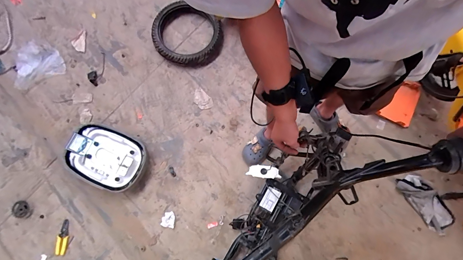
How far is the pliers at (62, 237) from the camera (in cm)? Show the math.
Edge pixels: (66, 219), (59, 256)
Real size across the view: about 18.0 cm
Apparent size = sqrt((66 - 59)^2 + (256 - 219)^2) = 38 px
Focal length: about 250 px
Distance = focal length * real size / apparent size = 250 * 18.0 / 38 = 118.4 cm
